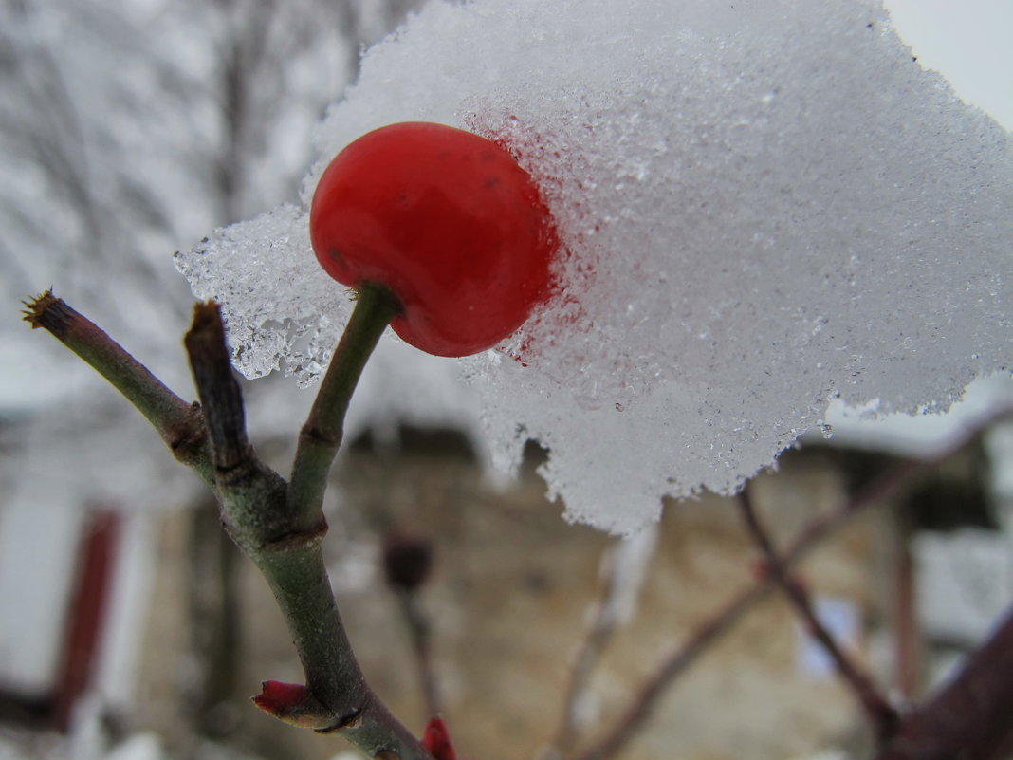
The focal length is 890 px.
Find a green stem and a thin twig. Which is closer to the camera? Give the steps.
Green stem: at (336, 401), depth ≈ 4.2 cm
Thin twig: at (817, 626), depth ≈ 11.4 cm
Depths: 4.2 < 11.4
Closer: green stem
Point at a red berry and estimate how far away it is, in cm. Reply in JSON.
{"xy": [435, 233], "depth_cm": 4.5}
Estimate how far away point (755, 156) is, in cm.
4.8
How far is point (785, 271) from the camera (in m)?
0.05
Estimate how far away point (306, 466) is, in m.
0.04
